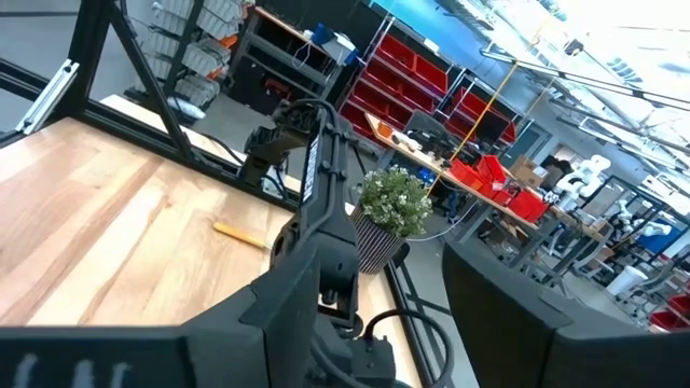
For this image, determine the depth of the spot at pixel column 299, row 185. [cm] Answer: The camera is separated from the spot at pixel column 299, row 185 by 83.7 centimetres.
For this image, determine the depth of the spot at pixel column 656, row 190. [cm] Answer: The camera is separated from the spot at pixel column 656, row 190 by 405.7 centimetres.
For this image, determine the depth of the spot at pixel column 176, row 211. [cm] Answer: The camera is separated from the spot at pixel column 176, row 211 by 55.4 centimetres.
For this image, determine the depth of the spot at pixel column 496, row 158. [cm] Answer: The camera is separated from the spot at pixel column 496, row 158 by 245.6 centimetres.
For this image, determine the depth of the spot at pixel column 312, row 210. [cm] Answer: The camera is separated from the spot at pixel column 312, row 210 by 30.2 centimetres.
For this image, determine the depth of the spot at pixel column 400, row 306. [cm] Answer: The camera is separated from the spot at pixel column 400, row 306 by 66.0 centimetres.
